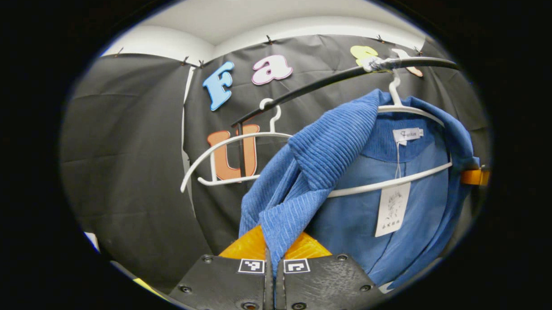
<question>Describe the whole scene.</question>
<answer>A blue garment hangs on a white hanger from a dark rail, with empty white hanger space beside it. Behind it is a black fabric backdrop decorated with colorful letters. The dark jaws of a gripper, with orange parts and square black-and-white markers, reach in from the bottom.</answer>
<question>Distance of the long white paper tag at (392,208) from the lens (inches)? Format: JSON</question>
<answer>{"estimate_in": 4.6}</answer>
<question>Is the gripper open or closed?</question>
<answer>Closed or nearly closed</answer>
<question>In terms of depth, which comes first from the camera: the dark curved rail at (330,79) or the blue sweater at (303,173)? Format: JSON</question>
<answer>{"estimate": "blue sweater"}</answer>
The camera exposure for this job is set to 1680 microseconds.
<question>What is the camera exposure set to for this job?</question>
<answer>1680 microseconds</answer>
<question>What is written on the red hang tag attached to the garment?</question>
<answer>The hang tag is white, not red, and its writing is too small to read clearly.</answer>
